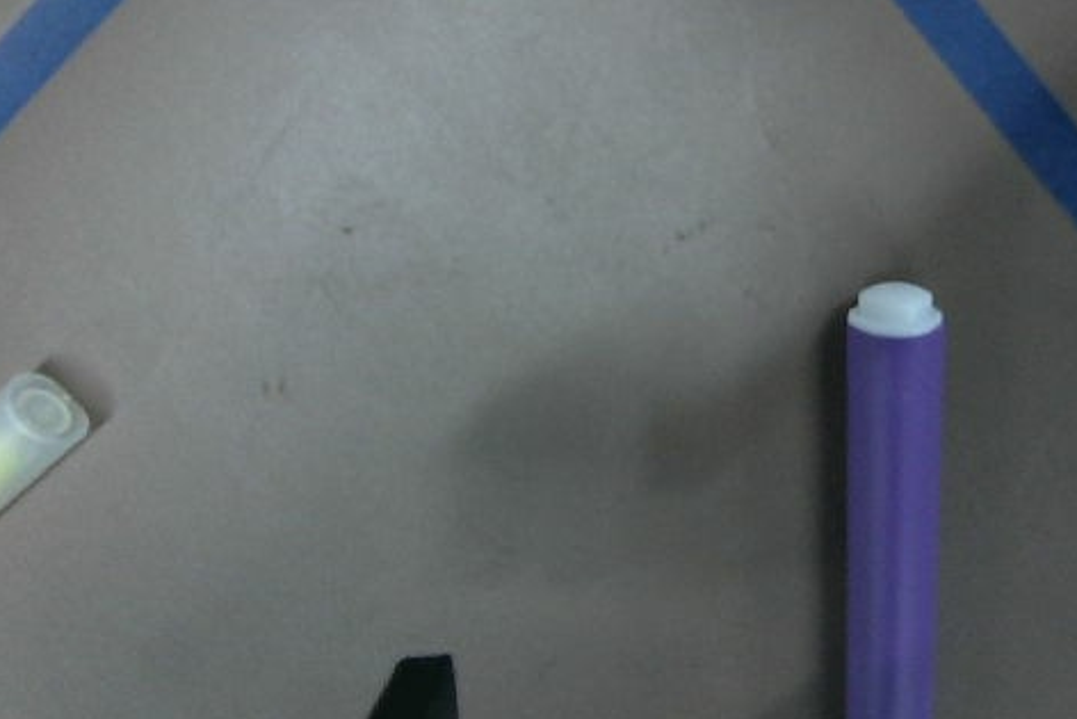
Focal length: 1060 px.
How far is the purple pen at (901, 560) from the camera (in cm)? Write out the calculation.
Actual size ≈ 1.6 cm
Edges: (846, 560), (935, 560)
Size in pixels = 935 - 846 = 89 px
Distance = focal length × actual size / size in pixels = 1060 × 1.6 / 89 = 19.1 cm
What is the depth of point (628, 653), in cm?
20.2
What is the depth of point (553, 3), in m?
0.17
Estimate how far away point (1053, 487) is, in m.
0.19
